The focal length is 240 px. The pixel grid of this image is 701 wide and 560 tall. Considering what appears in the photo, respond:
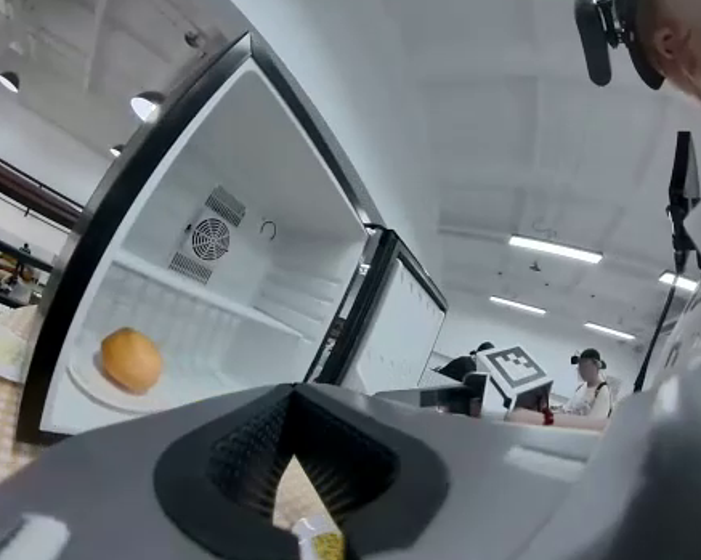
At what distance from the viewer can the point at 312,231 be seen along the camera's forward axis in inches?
20.06

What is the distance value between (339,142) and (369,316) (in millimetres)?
1400

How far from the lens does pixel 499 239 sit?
4.069 meters

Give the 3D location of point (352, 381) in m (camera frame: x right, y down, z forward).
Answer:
(0.007, 0.186, 0.435)

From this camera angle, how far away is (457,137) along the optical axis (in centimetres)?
267.3

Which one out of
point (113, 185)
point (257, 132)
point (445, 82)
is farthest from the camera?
point (445, 82)

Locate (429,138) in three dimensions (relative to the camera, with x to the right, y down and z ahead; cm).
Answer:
(106.3, -177.4, 285.0)

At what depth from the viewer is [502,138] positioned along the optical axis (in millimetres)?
2439

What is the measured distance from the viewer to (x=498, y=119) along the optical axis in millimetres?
2250

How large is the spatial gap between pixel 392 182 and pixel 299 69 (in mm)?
1451

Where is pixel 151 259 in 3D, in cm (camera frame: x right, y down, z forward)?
(-31.3, -3.2, 30.3)

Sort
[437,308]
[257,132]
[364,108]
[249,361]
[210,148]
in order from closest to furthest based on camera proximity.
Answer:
1. [257,132]
2. [210,148]
3. [249,361]
4. [437,308]
5. [364,108]

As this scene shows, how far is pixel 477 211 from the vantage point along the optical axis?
371.7 centimetres

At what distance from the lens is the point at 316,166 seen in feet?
1.039

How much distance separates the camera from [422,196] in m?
3.315

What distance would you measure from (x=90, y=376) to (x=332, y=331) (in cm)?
38.0

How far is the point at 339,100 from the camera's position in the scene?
1381 mm

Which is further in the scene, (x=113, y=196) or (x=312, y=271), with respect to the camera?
(x=312, y=271)

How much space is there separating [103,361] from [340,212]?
1.385ft

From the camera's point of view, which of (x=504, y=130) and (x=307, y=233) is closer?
(x=307, y=233)

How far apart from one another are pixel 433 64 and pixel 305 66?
169.5cm

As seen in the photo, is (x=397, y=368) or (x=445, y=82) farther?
(x=445, y=82)

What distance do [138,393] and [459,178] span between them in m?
3.904
